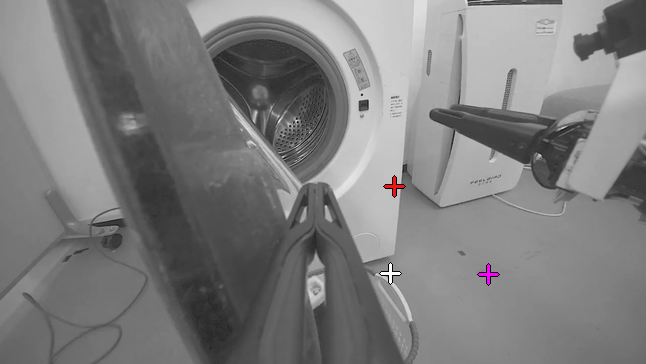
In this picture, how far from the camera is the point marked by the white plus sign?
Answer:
About 71.6 cm
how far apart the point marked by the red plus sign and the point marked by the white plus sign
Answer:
About 27.5 cm
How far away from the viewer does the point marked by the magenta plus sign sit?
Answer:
About 68.0 cm
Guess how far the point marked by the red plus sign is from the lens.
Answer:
About 62.4 cm
